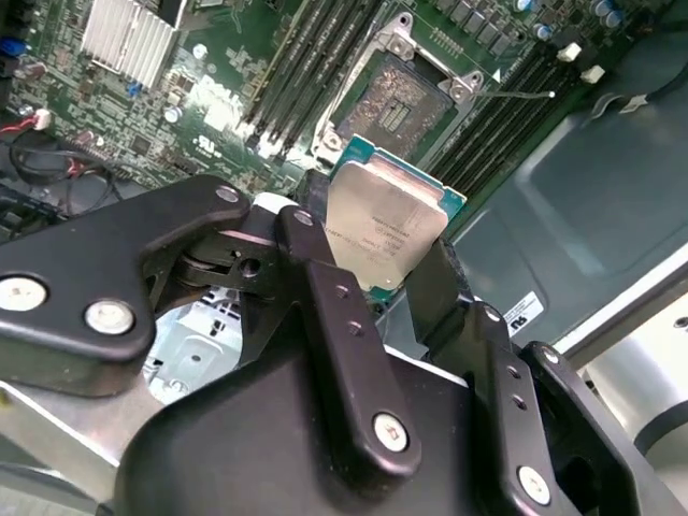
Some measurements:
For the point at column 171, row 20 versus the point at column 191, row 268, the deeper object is the point at column 171, row 20.
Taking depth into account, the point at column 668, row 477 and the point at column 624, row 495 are 30.6 centimetres apart.
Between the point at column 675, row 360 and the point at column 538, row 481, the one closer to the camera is the point at column 538, row 481.
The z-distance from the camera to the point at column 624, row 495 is 8.0 centimetres.
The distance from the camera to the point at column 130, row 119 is 28.2 centimetres.
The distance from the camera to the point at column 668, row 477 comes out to 30.1 centimetres.
